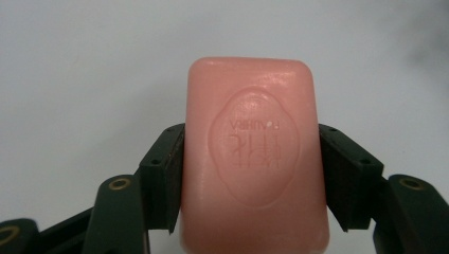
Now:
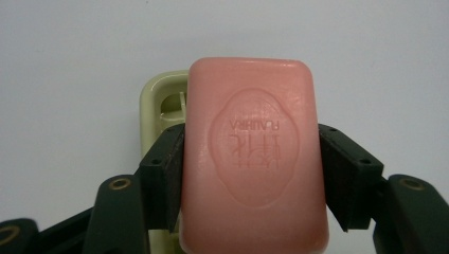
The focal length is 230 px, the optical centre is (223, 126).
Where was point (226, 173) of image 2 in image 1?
moved
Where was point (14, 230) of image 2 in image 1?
on the gripper
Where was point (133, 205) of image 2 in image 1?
on the gripper
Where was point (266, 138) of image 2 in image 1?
moved
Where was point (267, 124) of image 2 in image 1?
moved
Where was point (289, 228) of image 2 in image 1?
moved
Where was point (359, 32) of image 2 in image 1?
[68, 26]
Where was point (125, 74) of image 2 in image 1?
out of view
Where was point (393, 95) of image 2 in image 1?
[103, 91]
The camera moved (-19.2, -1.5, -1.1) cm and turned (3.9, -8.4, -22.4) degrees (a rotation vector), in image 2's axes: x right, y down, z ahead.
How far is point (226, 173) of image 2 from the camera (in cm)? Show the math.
Same point in image 1: it moved, so can't triangulate
Depth ≈ 6.9 cm
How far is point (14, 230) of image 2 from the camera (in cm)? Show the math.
Same point in image 1: it moves with the camera, so can't triangulate
Depth ≈ 5.3 cm
